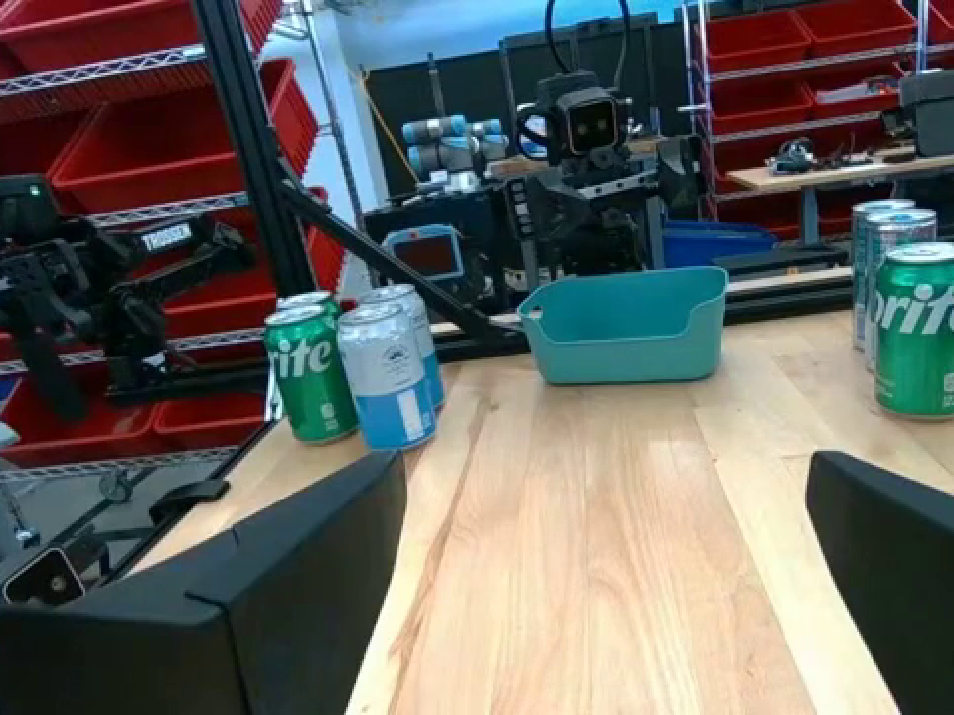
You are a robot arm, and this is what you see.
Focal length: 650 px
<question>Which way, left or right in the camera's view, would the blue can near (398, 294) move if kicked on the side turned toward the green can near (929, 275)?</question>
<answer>left</answer>
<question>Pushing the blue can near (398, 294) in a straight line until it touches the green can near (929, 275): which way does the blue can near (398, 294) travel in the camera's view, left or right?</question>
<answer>right</answer>
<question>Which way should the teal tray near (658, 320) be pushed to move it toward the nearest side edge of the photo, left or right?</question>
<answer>right</answer>
